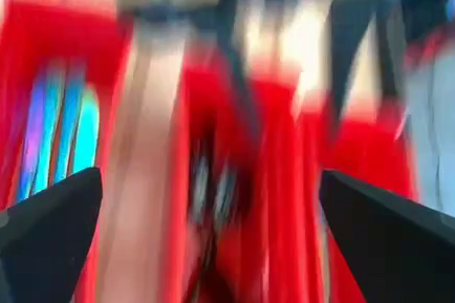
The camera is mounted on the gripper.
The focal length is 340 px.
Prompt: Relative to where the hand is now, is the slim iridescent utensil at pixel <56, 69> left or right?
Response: Easy: left.

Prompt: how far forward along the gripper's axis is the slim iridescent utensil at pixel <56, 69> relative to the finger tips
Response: Approximately 24.6 centimeters.

